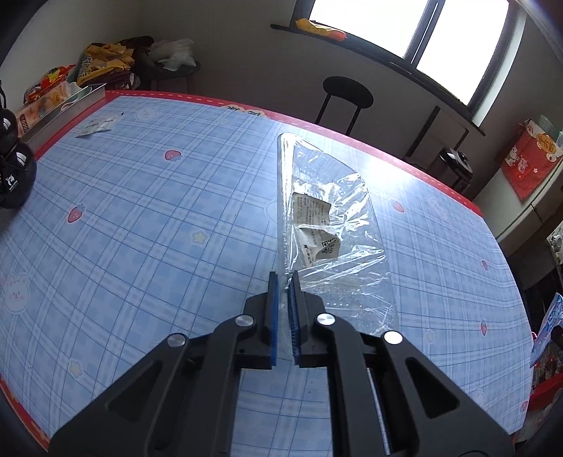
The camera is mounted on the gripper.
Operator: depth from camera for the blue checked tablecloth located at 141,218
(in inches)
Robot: 7.8
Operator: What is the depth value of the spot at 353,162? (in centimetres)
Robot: 36.2
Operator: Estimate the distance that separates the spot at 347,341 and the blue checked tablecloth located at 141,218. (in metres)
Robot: 0.225
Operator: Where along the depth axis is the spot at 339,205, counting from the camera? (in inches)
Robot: 7.2
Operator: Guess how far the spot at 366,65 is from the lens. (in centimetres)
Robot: 82.2
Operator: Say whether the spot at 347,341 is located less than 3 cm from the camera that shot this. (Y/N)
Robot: N
